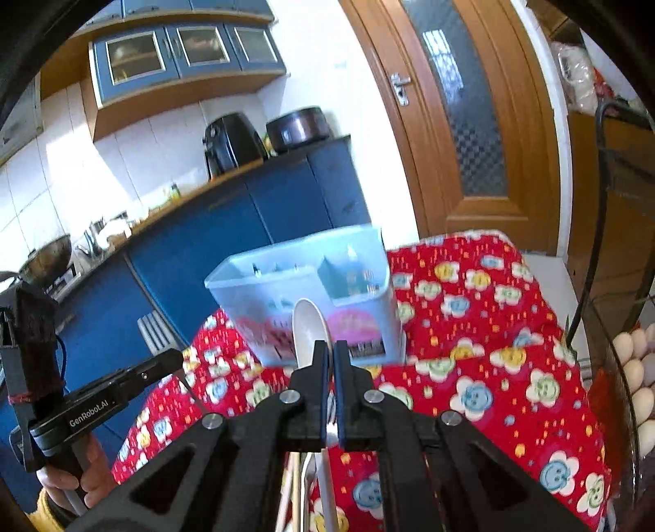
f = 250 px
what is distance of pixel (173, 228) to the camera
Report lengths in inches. The depth is 23.3in.
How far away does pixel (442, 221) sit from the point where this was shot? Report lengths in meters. Estimated at 1.295m.
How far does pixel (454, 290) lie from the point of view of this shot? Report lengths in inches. 12.3in, roughly.
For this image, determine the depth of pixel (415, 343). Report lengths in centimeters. 27.3cm from the camera.
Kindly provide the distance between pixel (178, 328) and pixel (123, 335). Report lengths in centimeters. Roughly 17.6cm in a straight line.
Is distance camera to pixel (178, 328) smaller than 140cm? yes
